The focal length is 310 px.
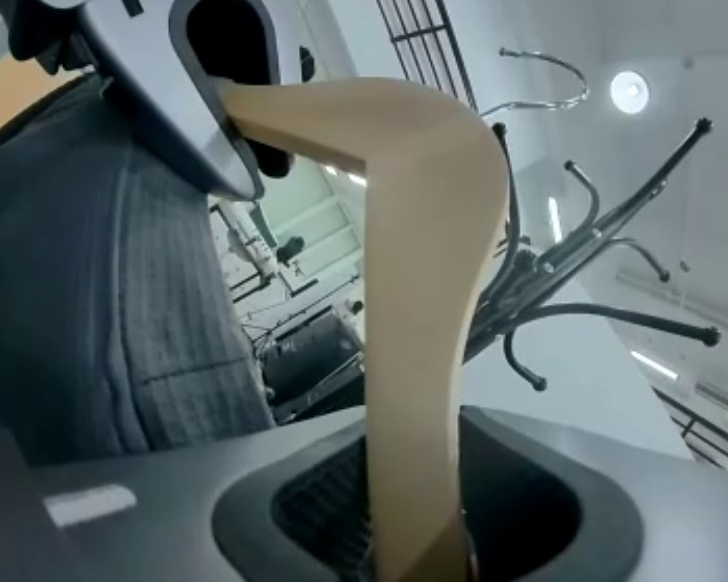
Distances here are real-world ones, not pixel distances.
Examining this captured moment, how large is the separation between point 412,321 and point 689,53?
4657 millimetres

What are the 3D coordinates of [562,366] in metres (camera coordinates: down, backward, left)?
(0.687, -2.280, -1.627)

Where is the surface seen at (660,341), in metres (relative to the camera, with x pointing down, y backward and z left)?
(1.089, -4.022, -5.131)

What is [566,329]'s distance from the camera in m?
2.536

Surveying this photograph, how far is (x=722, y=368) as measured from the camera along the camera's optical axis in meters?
3.029

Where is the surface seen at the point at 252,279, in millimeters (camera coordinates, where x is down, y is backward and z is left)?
(-130, -4060, 1417)

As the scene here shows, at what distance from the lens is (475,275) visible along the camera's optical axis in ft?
0.300

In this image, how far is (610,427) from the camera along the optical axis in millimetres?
1760

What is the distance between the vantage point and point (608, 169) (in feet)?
11.529

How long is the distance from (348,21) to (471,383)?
13.397 feet

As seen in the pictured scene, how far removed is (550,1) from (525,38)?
0.659 metres

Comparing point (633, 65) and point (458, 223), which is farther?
point (633, 65)

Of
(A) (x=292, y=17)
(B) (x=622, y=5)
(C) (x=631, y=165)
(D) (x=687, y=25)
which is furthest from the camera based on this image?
(C) (x=631, y=165)

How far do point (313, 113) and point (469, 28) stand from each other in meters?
4.522

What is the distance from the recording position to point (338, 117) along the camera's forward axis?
0.376 ft

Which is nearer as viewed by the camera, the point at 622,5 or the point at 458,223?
the point at 458,223

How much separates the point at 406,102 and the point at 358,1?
166.19 inches

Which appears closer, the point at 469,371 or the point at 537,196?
the point at 469,371

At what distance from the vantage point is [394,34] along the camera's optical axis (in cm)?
304.1

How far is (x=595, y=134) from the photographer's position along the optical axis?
3343 millimetres

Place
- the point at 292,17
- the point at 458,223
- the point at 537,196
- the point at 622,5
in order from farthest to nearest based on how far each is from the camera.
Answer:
the point at 537,196 → the point at 622,5 → the point at 292,17 → the point at 458,223

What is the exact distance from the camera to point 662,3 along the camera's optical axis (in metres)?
1.594

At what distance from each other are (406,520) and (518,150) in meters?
4.922
